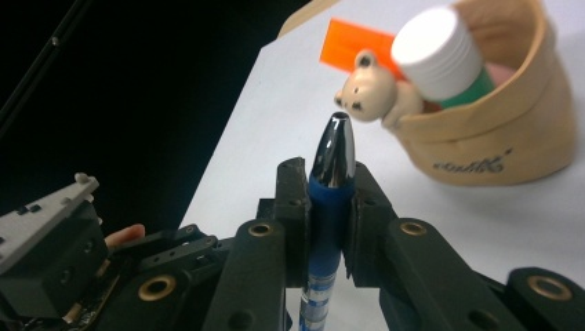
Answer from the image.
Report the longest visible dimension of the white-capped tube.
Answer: It measures roughly 3.5 centimetres.
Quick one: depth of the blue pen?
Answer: Maybe 8.3 centimetres.
